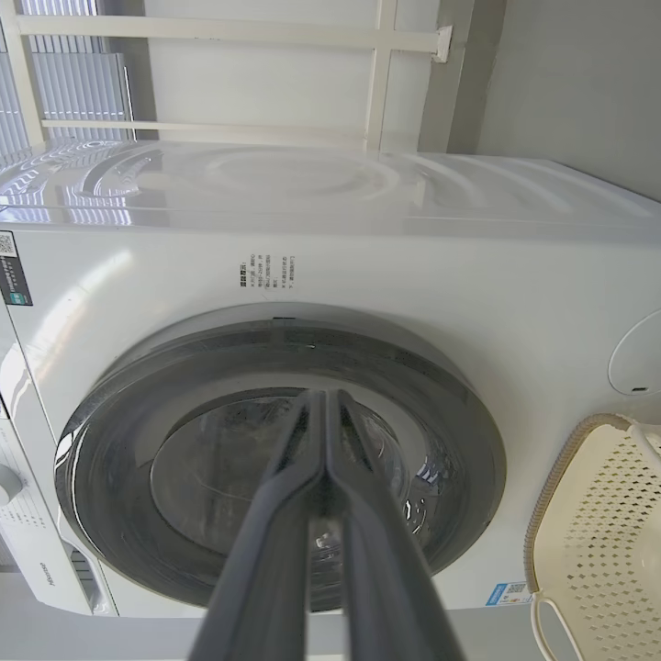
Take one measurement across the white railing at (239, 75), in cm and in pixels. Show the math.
Physical span ≈ 74.2 cm
Endpoints: (13, 75), (387, 75)
Apparent span = 387 − 13 = 374 px
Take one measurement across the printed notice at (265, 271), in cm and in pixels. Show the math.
Physical span ≈ 4.6 cm
Endpoints: (239, 271), (296, 271)
Apparent span = 296 − 239 = 57 px
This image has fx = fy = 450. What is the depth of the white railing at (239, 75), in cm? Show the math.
Depth = focal length × physical span ÷ apparent span = 450 × 74.2 ÷ 374 = 89.3 cm
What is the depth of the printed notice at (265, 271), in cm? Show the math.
Depth = focal length × physical span ÷ apparent span = 450 × 4.6 ÷ 57 = 36.3 cm
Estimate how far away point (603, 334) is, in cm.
41.1
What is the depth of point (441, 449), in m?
0.424
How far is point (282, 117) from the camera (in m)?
0.974
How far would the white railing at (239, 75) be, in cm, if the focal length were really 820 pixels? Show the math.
Depth = focal length × physical span ÷ apparent span = 820 × 74.2 ÷ 374 = 162.7 cm
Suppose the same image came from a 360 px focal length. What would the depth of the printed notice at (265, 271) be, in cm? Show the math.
Depth = focal length × physical span ÷ apparent span = 360 × 4.6 ÷ 57 = 29.1 cm
